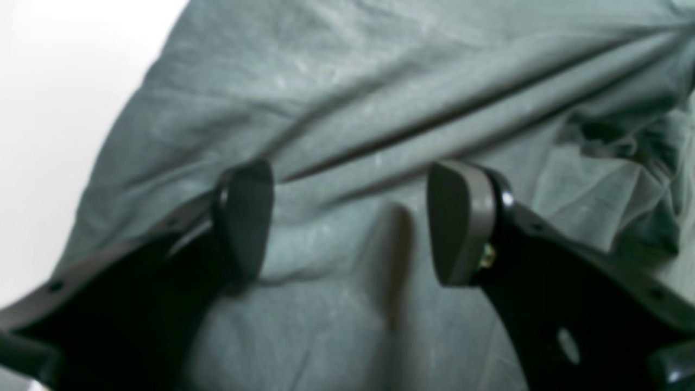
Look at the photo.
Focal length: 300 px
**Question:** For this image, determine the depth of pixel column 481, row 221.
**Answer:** 3.0 in

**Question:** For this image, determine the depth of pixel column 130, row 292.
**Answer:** 2.3 in

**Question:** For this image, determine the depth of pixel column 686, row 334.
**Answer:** 1.7 in

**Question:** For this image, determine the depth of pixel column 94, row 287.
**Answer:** 2.1 in

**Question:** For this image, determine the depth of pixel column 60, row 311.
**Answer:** 1.9 in

